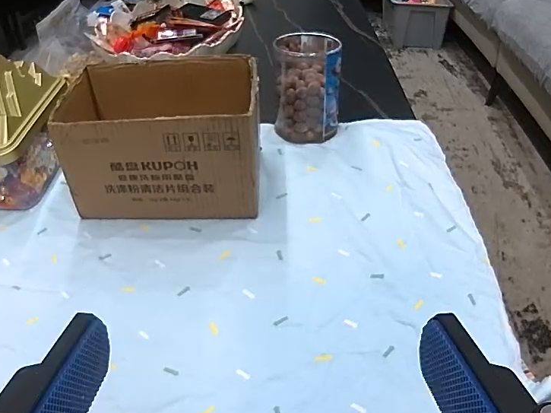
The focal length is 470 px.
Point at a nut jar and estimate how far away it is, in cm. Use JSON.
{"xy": [308, 96], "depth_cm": 64.0}
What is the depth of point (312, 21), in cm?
107.2
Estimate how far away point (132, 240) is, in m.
0.549
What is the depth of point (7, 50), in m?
2.066
